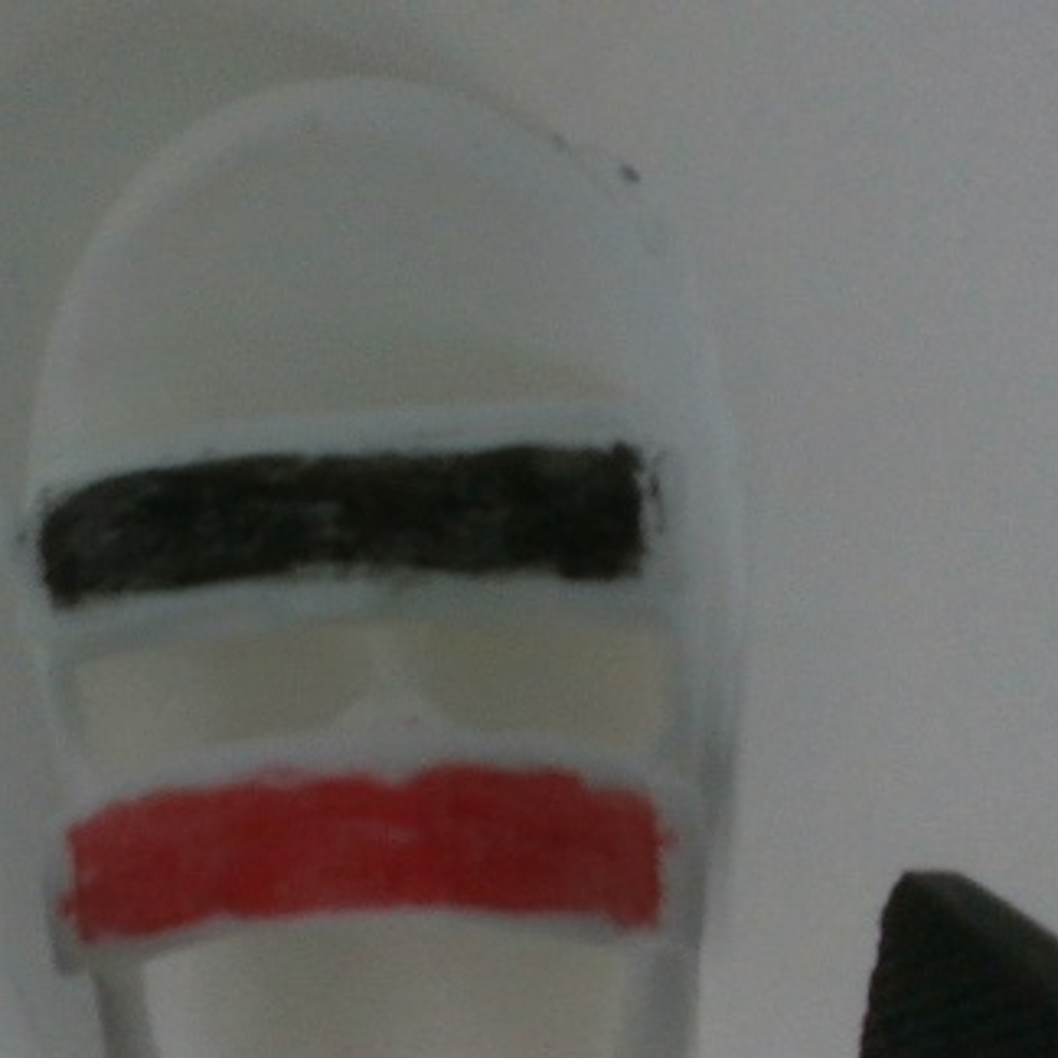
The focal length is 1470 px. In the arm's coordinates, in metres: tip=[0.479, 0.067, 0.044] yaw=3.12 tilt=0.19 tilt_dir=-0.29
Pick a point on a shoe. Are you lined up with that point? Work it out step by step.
Shoe: pixel (357, 654)
Spot straight below the gripper: (422, 978)
Error right in the image ≈ -0.008 m
Error up in the image ≈ 0.026 m
Image right, in the arm's axes = (cos(yaw), sin(yaw)) = (cos(3.12), sin(3.12)) = (-1.000, 0.022)
Image up, in the arm's axes = (-sin(yaw), cos(yaw)) = (-0.022, -1.000)
Move = error right × image right + error up × image up = -0.008 × (-1.000, 0.022) + 0.026 × (-0.022, -1.000) = (0.007, -0.026) m
New position = tip + move = (0.479, 0.067) + (0.007, -0.026) = (0.486, 0.041) m
Length of the move = √(0.007² + (-0.026)²) = 0.027 m
Lined up (within 0.02 m)? 0.027 ≥ 0.02, so no
